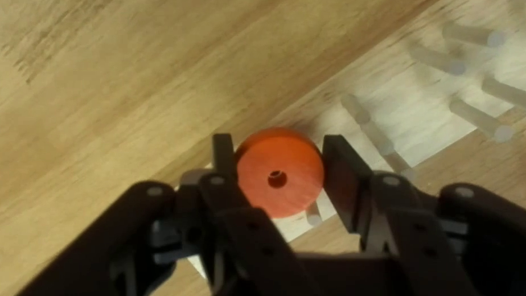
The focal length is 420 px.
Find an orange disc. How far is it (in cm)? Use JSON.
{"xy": [294, 168], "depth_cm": 15.9}
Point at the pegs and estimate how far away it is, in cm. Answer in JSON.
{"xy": [515, 98], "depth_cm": 14.9}
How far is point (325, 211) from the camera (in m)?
0.20
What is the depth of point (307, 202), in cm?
16.2
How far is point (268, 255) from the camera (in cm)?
8.7
